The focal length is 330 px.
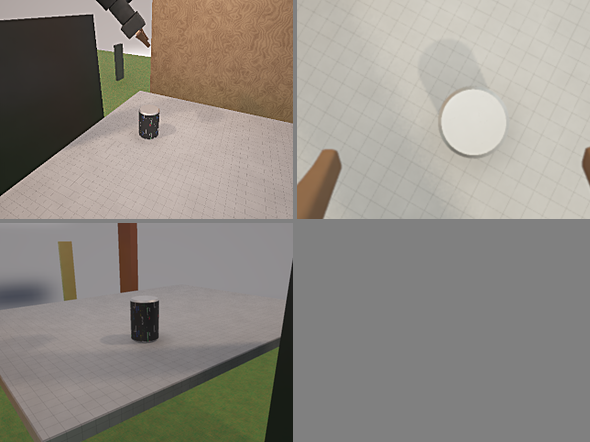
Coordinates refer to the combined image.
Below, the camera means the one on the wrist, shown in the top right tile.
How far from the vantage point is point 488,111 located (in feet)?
1.113

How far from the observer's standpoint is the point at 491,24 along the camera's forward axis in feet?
1.473

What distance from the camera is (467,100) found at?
1.118 feet

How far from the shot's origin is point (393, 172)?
457mm

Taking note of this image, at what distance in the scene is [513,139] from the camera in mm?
446

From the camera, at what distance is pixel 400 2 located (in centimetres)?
45.9

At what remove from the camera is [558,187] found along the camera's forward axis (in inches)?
17.38
